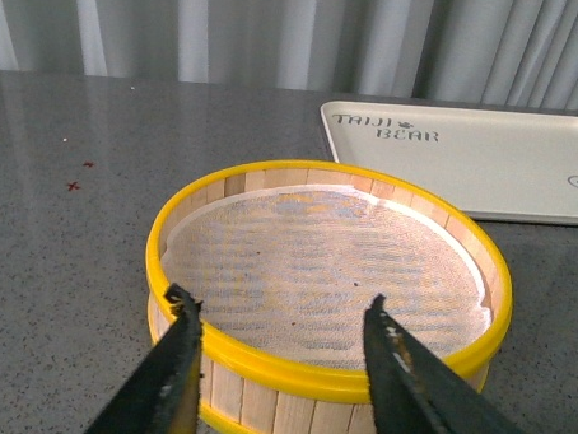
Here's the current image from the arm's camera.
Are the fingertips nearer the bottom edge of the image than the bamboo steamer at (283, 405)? Nope.
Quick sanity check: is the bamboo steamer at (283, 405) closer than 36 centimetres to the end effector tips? Yep.
